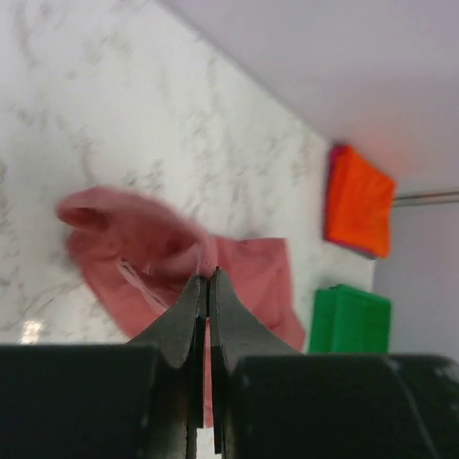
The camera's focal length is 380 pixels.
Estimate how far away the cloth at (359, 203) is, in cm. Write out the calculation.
True span ~ 20.0 cm
Edges: (356, 249), (363, 159)
Span in pixels = sqrt((363 - 356)**2 + (249 - 159)**2) = 90 px
Depth = focal length * true span / span in pixels = 380 * 20.0 / 90 = 84.4 cm
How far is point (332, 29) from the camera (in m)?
0.521
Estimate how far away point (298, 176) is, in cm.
73.9
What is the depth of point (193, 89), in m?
0.565
